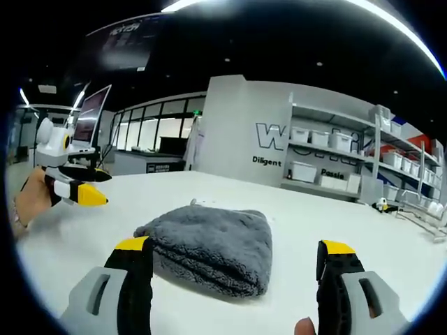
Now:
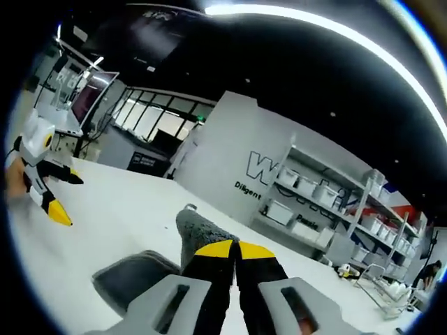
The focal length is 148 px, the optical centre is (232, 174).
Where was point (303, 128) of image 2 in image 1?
[296, 85]
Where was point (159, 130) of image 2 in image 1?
[162, 138]
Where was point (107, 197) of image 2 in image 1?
[137, 195]
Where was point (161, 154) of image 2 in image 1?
[173, 157]
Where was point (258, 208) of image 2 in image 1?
[282, 174]
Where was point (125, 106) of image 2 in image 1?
[120, 130]
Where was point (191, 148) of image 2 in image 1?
[198, 140]
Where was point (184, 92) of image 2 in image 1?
[171, 94]
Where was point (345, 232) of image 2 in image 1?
[370, 173]
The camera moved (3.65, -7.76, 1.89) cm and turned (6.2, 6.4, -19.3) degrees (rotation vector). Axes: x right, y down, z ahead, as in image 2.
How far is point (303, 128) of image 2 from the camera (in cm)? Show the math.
Same point in image 1: (296, 85)
Lens distortion: too large to triangulate
Estimated depth ≈ 264.2 cm
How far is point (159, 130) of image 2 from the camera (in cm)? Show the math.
Same point in image 1: (162, 138)
Lens distortion: too large to triangulate
Estimated depth ≈ 375.6 cm
